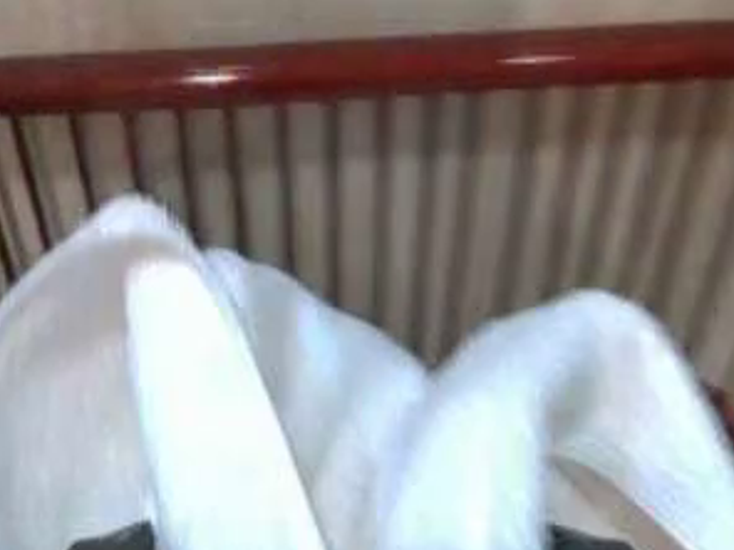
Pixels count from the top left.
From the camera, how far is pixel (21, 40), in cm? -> 29.5 cm.
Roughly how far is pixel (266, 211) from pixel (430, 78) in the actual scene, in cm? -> 8.8 cm.
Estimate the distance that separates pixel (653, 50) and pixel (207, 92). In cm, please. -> 15.9 cm.
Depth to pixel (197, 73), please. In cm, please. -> 28.3 cm.
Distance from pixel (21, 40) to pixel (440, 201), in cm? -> 17.6 cm.
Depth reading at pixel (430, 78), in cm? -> 28.9 cm.
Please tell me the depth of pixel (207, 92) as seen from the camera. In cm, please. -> 28.5 cm.
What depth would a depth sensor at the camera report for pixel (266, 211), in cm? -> 33.8 cm.
